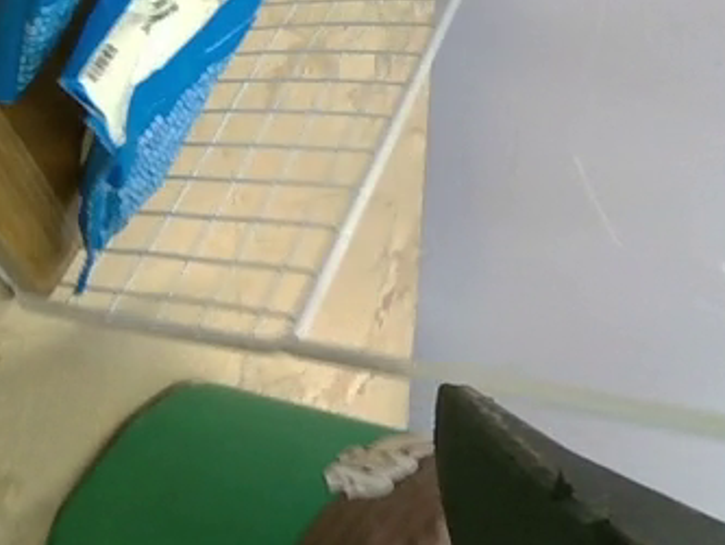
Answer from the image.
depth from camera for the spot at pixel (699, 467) 54.4 centimetres
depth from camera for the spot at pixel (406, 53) 45.8 centimetres
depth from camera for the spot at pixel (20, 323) 21.3 centimetres
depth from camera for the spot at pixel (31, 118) 18.8 centimetres
